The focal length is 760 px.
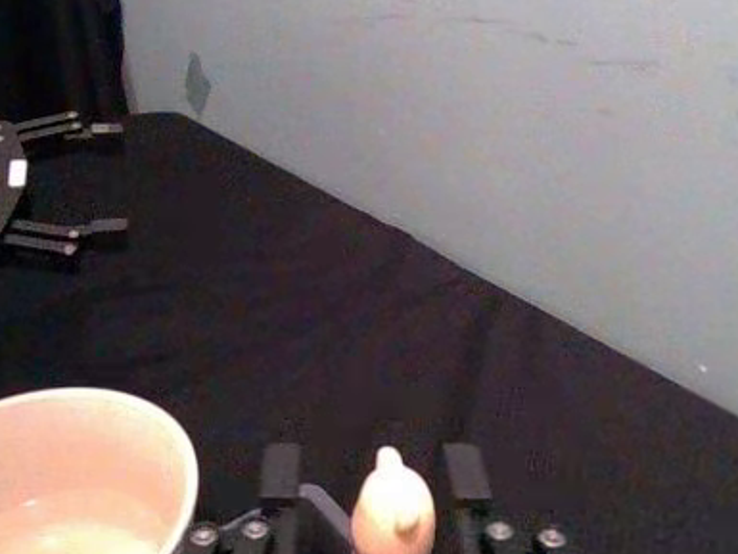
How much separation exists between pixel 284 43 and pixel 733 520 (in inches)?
20.05

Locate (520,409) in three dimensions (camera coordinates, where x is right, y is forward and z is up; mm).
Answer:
(82, 421, -72)

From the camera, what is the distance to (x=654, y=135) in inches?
15.96

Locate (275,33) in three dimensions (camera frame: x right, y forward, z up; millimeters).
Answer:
(-86, 674, 222)

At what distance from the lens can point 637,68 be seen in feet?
1.311

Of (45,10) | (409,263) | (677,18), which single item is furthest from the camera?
(45,10)

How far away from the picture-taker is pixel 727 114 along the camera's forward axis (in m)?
0.370

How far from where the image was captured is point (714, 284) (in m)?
0.408

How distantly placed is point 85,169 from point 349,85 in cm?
31.2

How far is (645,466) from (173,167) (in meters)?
0.536

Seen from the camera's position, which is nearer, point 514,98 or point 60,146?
point 60,146

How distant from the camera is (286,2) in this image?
64.3cm

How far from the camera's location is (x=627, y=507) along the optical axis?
14.24 inches

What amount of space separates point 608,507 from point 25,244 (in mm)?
307

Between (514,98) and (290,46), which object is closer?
(514,98)

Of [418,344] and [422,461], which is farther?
[418,344]

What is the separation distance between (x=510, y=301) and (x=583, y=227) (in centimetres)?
7.5

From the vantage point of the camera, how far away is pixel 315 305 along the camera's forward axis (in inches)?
20.39

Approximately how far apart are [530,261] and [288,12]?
1.025 feet

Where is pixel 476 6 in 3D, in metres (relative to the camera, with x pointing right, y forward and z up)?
(0.068, 0.474, 0.172)

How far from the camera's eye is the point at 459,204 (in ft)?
1.812

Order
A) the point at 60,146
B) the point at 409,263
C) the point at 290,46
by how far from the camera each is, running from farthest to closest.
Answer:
the point at 290,46 → the point at 409,263 → the point at 60,146

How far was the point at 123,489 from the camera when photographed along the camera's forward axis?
0.331 m
